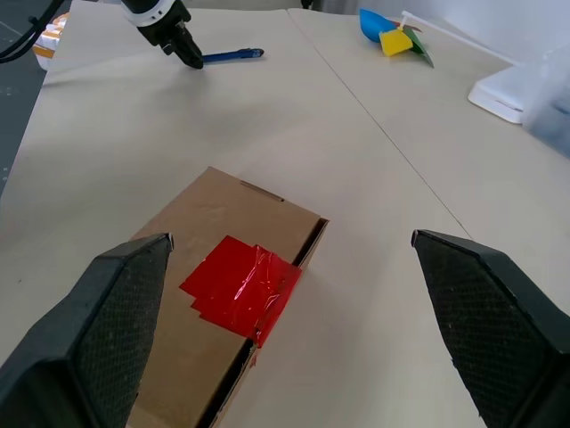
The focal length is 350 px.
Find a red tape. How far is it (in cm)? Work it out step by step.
Location: (242, 285)
Edges: (199, 266), (282, 308)
Span in pixels = √((282 - 199)² + (308 - 266)²) = 93 px
Real span ≈ 5.0 cm
Distance = focal length × real span / span in pixels = 350 × 5.0 / 93 = 18.8 cm
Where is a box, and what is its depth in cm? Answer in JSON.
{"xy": [199, 361], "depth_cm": 15.4}
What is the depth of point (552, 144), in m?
0.47
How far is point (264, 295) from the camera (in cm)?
18.2
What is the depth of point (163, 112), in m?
0.40
